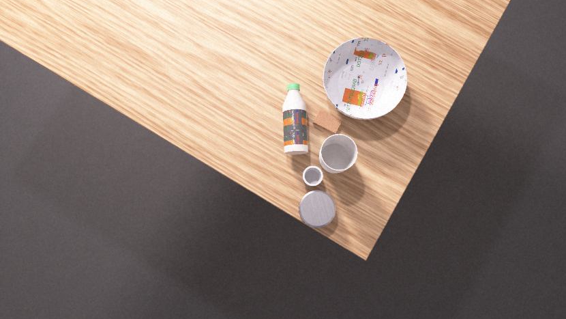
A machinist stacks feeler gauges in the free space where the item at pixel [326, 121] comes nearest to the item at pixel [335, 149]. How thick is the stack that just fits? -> 19 mm
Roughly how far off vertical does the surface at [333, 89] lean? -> 58°
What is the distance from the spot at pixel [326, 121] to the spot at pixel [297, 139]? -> 96 mm
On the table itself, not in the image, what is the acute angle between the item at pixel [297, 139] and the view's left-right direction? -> 88°
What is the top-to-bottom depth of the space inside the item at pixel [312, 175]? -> 36 mm
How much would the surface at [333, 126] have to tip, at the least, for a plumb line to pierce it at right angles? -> 0°
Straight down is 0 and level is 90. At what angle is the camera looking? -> 8°
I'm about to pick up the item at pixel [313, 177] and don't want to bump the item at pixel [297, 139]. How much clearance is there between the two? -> 35 mm
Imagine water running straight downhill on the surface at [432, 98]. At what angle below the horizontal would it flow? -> 0°
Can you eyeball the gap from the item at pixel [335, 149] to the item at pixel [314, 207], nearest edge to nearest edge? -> 48 mm
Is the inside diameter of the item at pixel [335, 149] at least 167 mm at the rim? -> No
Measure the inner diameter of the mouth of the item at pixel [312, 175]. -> 39 mm
